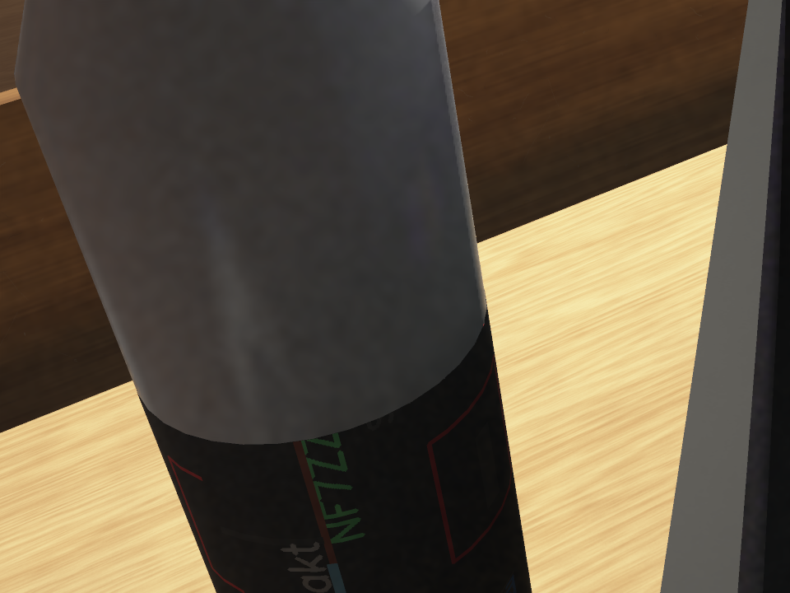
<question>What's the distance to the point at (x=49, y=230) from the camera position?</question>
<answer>538 millimeters</answer>
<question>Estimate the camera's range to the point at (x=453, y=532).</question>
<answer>245 millimeters</answer>
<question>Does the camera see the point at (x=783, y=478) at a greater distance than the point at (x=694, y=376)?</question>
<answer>Yep</answer>
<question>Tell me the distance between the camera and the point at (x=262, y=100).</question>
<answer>178 millimeters</answer>
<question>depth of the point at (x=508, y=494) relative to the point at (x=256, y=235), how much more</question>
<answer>77 millimeters</answer>
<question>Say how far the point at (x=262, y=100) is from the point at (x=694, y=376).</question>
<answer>93 millimeters</answer>
